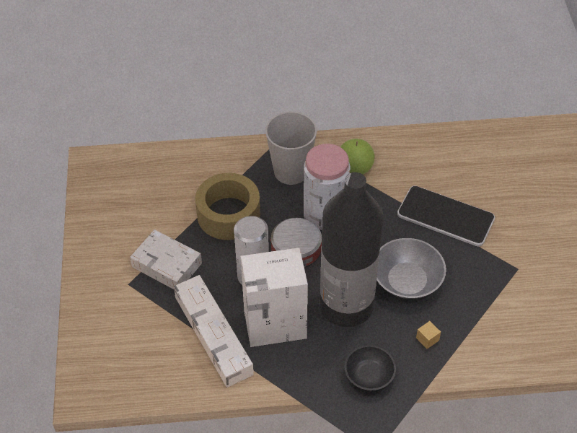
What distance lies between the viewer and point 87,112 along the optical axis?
283.3 centimetres

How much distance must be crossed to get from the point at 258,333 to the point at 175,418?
0.594 feet

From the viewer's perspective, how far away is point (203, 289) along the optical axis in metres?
1.670

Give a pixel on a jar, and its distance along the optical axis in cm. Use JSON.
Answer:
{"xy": [323, 179], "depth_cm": 167.9}

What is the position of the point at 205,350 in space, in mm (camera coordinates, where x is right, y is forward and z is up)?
(-130, 1635, -210)

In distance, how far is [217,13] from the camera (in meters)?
3.083

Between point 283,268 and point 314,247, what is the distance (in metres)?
0.180

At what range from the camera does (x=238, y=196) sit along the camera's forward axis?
1824 mm

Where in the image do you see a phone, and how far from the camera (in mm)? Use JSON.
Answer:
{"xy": [446, 216], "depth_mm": 1794}

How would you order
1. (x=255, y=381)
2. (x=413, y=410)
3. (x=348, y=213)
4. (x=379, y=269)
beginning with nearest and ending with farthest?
(x=348, y=213) → (x=255, y=381) → (x=379, y=269) → (x=413, y=410)

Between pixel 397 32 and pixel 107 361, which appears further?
pixel 397 32

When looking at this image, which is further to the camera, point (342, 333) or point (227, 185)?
point (227, 185)

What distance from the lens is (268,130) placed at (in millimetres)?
1797

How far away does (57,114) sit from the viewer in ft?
9.285

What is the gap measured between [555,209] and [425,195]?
8.86 inches

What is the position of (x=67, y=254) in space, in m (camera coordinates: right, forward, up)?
(-0.373, 1.758, -0.064)

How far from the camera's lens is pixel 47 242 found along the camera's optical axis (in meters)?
2.560

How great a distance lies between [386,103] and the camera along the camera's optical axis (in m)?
2.850

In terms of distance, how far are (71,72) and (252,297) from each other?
5.222ft
